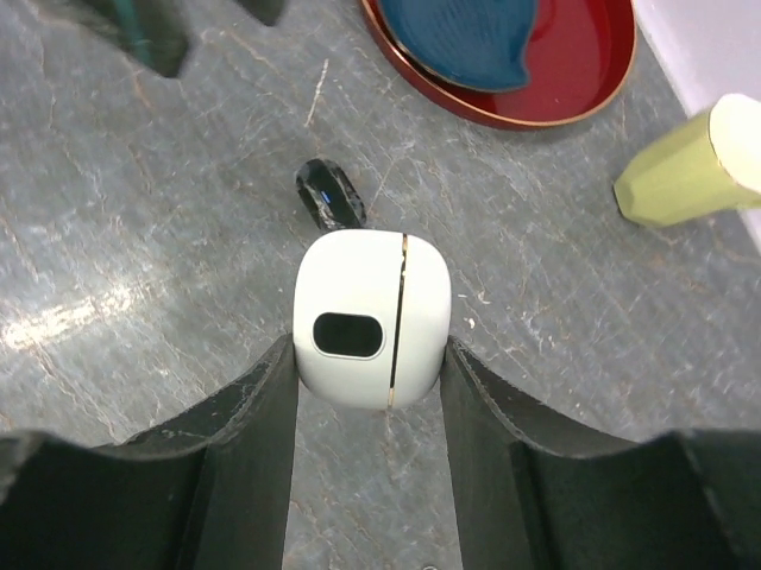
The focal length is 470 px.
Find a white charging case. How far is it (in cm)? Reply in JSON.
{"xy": [373, 290], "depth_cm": 12.4}
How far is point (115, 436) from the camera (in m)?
0.296
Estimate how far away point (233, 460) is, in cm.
7.4
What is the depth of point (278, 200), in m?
0.360
